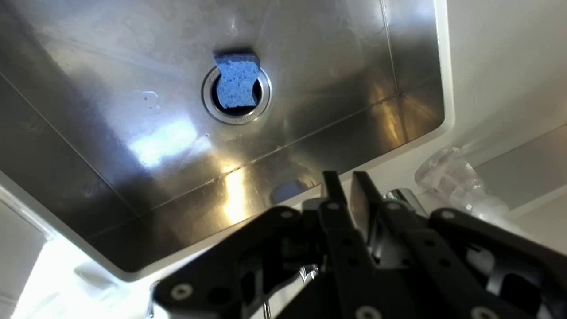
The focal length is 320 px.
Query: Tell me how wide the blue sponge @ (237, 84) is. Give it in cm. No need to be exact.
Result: 6 cm.
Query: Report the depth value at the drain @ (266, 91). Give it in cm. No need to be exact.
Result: 57 cm.
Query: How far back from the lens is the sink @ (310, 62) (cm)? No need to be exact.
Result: 56 cm.
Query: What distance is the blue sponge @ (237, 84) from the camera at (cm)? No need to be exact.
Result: 55 cm.
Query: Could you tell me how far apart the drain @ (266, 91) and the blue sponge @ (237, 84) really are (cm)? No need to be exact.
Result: 5 cm.
